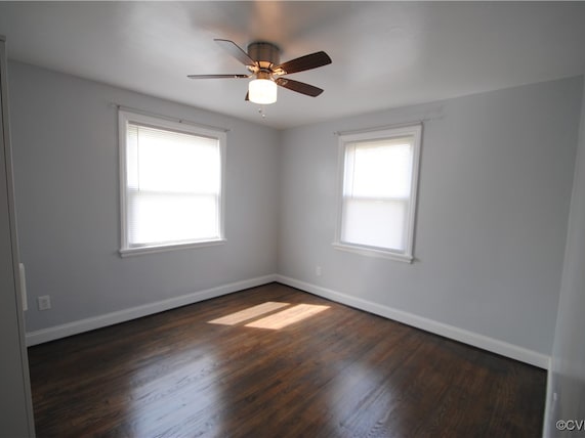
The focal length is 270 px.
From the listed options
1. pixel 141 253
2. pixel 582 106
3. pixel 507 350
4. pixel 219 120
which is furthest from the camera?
pixel 219 120

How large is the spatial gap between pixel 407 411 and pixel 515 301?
1531mm

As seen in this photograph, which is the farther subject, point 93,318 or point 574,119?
point 93,318

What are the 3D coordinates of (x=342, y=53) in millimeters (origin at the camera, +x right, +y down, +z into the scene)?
(363, -1200, 1987)

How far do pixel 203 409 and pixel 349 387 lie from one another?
1055 millimetres

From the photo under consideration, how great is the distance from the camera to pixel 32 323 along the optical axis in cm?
246

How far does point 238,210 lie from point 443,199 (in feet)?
8.55

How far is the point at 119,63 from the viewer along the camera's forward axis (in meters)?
2.25

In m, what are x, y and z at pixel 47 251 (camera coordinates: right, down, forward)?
(-2.22, 0.29, 2.49)

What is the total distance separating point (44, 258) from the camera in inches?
97.8

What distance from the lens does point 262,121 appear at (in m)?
3.93

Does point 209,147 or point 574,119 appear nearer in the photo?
point 574,119

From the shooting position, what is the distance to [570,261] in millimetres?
1714

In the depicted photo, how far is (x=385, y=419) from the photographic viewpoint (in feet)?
5.85

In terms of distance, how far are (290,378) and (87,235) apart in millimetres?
2342

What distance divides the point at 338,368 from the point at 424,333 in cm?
124

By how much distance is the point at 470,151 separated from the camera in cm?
268

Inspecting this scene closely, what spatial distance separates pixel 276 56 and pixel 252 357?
2.41 metres

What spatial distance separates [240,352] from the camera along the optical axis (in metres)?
2.48

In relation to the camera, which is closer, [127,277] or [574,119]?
[574,119]

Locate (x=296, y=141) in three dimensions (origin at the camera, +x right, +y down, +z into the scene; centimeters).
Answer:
(6, -118, 418)

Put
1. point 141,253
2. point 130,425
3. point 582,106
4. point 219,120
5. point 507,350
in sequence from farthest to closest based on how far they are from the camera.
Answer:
point 219,120, point 141,253, point 507,350, point 582,106, point 130,425

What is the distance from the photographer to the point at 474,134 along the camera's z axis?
265cm
